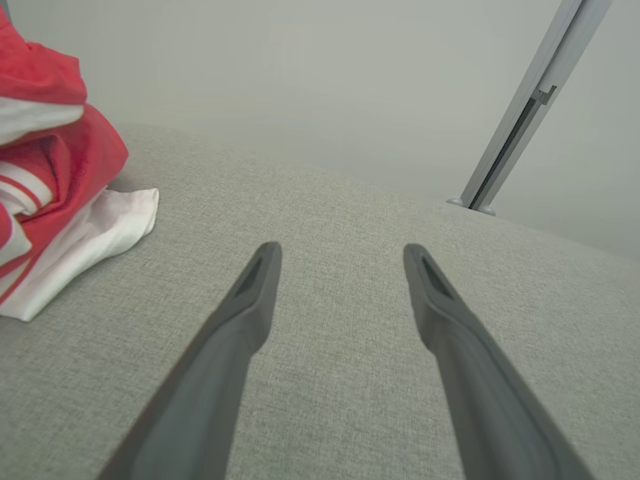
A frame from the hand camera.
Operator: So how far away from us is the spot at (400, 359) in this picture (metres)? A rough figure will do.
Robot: About 0.20 m from the camera.
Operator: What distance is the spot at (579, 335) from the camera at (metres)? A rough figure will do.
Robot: It's 0.24 m away.
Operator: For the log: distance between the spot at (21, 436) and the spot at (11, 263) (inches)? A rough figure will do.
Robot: Around 3 in.
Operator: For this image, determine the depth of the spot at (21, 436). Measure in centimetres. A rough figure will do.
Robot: Estimated at 15 cm.
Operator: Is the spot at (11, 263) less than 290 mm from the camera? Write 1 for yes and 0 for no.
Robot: 1
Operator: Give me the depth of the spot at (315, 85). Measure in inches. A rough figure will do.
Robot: 24 in or so.
